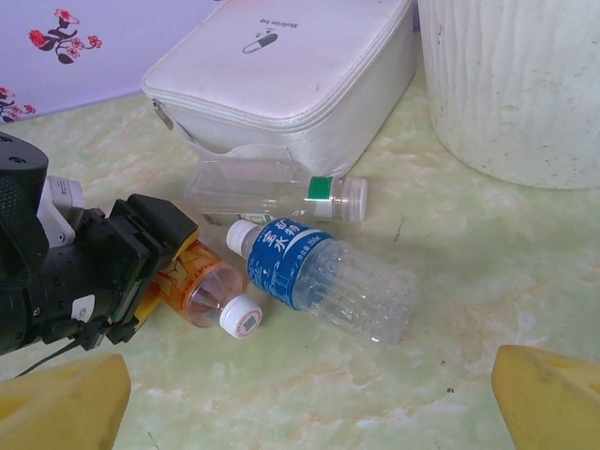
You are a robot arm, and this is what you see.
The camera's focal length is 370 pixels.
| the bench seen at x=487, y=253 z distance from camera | 288 mm. |
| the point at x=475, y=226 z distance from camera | 304 mm. |
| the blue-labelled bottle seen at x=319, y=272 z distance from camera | 271 mm. |
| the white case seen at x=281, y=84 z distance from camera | 328 mm. |
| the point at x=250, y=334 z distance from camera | 309 mm. |
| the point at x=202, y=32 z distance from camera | 431 mm. |
